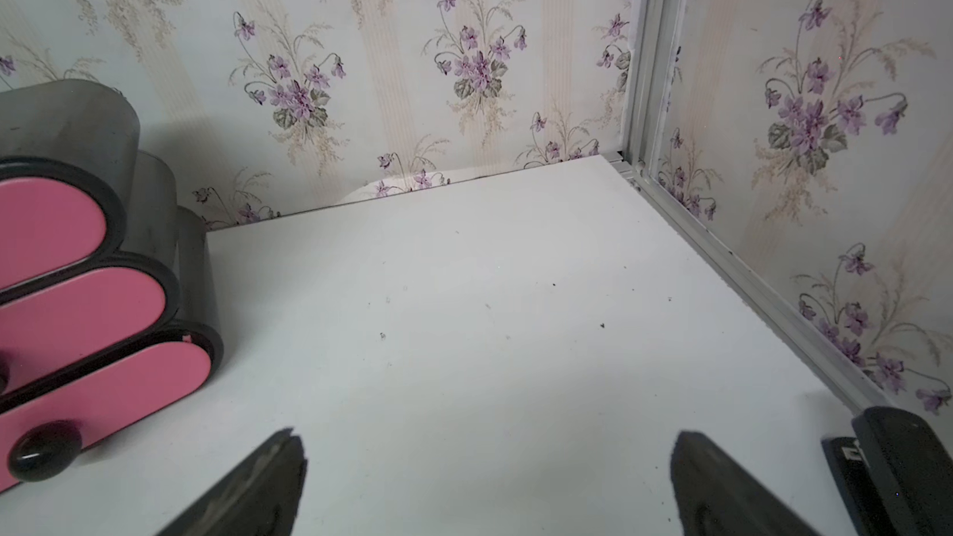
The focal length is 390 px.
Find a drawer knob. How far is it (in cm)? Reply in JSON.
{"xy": [49, 445], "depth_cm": 23.4}
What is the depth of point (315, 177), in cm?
51.7
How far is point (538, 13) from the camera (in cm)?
48.3
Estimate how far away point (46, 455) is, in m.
0.231
